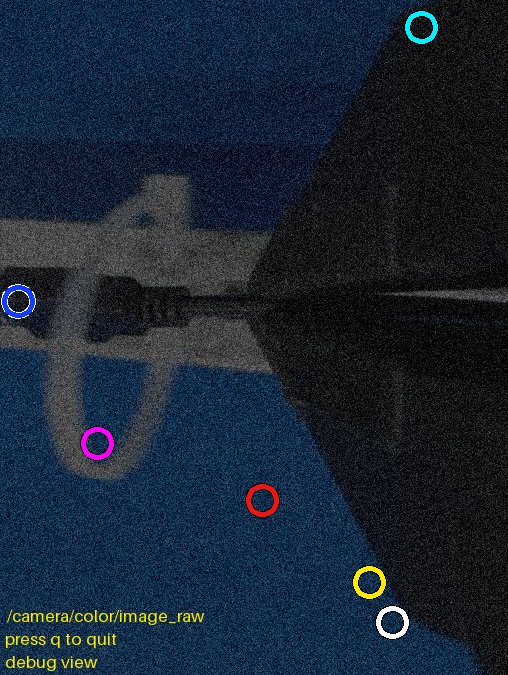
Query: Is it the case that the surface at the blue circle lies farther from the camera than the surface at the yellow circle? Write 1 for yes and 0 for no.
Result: 0
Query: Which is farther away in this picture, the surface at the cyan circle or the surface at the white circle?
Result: The surface at the white circle.
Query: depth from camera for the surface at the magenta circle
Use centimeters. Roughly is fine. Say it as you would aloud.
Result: Twenty-five centimetres.
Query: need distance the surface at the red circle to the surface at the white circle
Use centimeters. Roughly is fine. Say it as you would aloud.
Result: Four centimetres.
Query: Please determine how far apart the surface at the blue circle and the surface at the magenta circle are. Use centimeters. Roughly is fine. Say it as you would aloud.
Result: Eight centimetres.
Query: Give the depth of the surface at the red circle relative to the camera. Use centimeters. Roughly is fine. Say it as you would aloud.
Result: Twenty-three centimetres.
